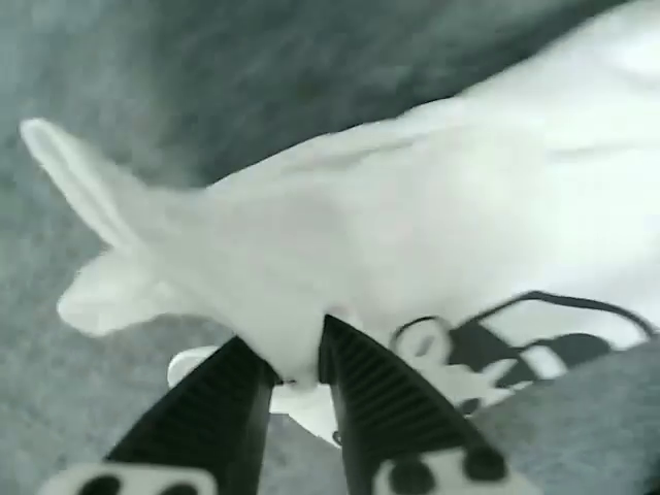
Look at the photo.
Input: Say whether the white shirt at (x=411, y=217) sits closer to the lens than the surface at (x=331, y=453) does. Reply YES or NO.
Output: YES
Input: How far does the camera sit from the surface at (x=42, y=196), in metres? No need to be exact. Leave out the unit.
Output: 0.18
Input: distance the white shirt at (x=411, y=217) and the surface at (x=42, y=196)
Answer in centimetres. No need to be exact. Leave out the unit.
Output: 14
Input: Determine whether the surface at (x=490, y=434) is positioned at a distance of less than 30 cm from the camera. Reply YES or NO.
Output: YES
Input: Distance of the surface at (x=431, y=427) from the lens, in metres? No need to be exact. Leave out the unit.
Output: 0.09
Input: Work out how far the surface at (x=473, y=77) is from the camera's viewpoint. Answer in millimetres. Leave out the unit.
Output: 165
